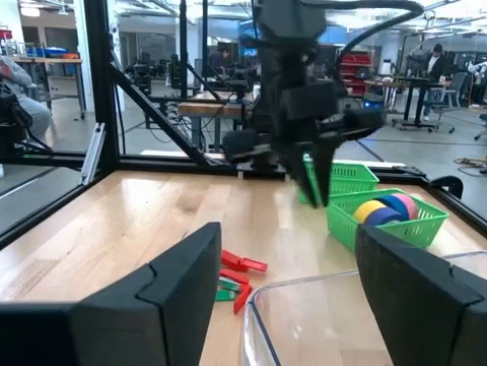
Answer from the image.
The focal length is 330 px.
How much approach distance remains between the fingertips and the small green bin at (414, 226)?
Options: 0.13 m | 0.31 m | 0.20 m
0.31 m
Measure the sideways offset of the small green bin at (414, 226) from the jaws.
Options: 0.20 m to the right | 0.20 m to the left
0.20 m to the right
